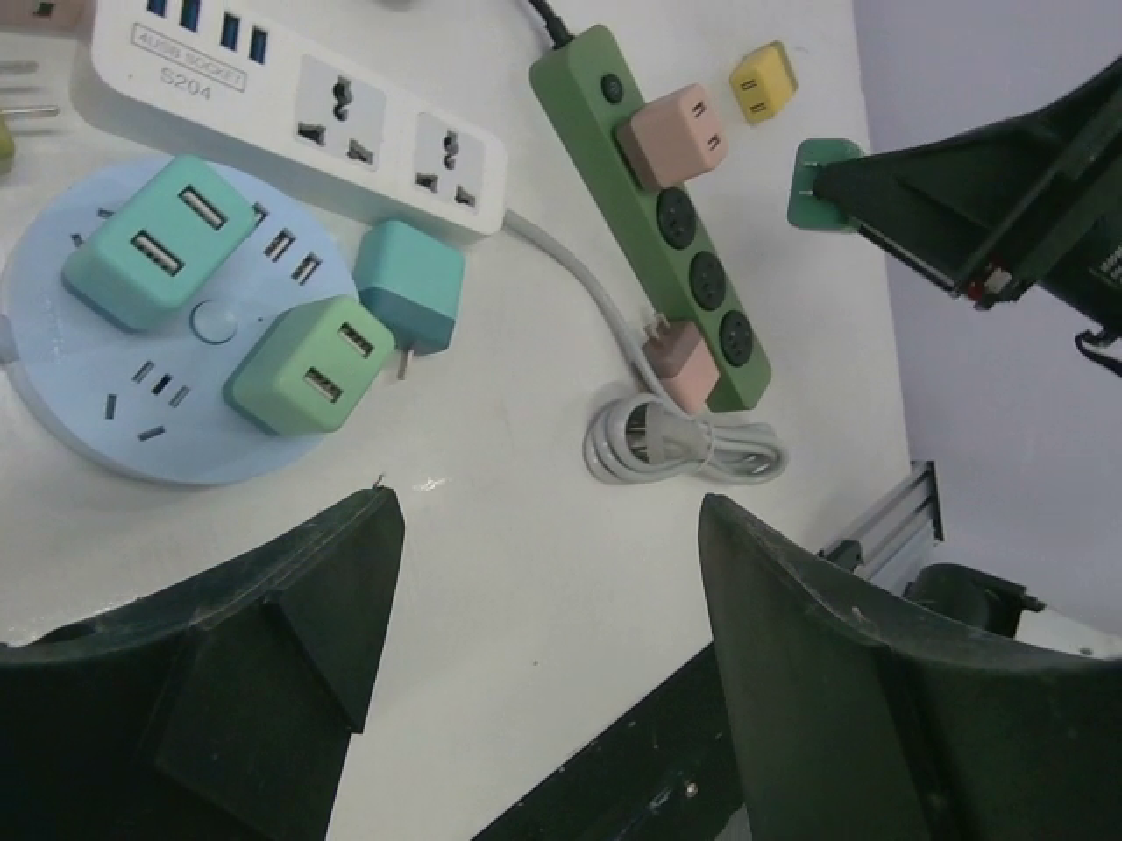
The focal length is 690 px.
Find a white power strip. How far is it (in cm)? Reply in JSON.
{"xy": [200, 77], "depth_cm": 22.2}
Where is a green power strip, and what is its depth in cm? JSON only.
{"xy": [586, 88], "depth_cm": 35.2}
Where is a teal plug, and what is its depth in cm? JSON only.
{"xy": [162, 246], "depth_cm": 17.5}
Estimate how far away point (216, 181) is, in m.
0.18
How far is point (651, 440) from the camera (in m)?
0.37
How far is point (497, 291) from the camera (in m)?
0.34
